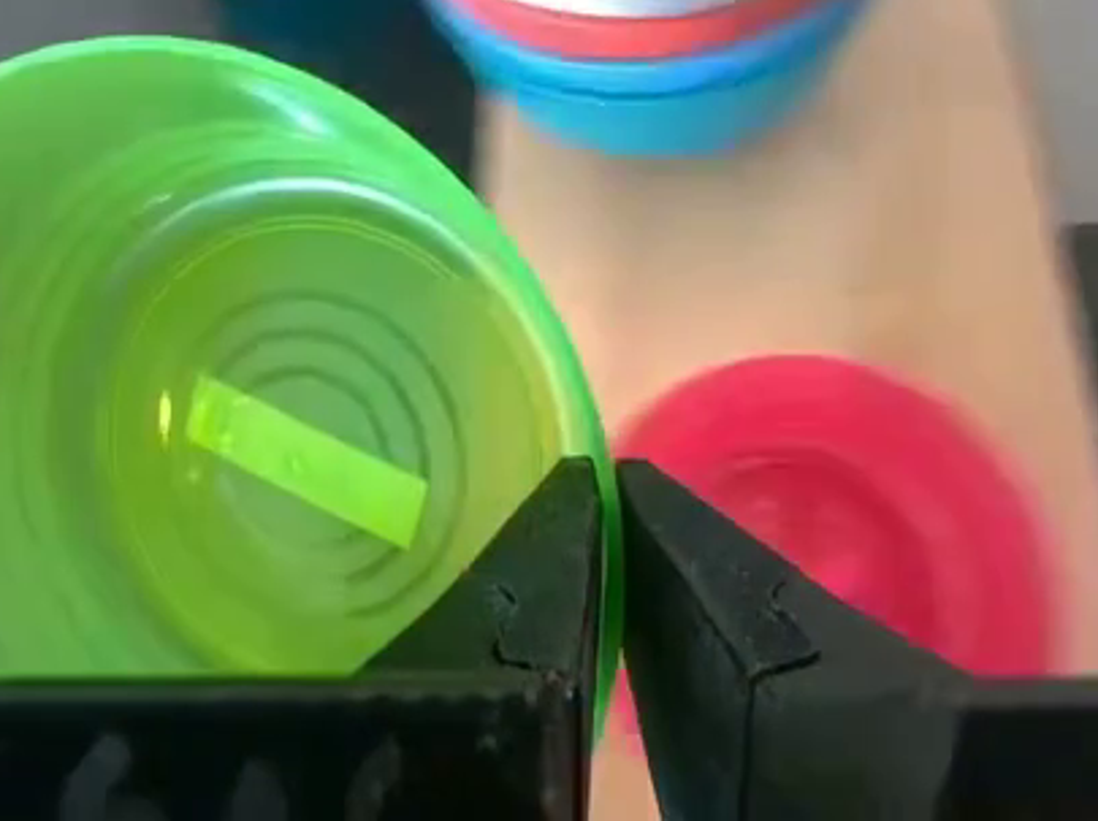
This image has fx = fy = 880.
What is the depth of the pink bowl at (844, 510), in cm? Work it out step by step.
Physical span: about 11.8 cm
Edge pixels: (703, 377), (1064, 613)
Span in the image = sqrt((1064 - 703)^2 + (613 - 377)^2) = 431 px
Distance = focal length * physical span / span in the image = 880 * 11.8 / 431 = 24.1 cm
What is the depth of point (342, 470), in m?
0.14
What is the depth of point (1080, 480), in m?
0.26
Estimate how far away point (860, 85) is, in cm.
32.2
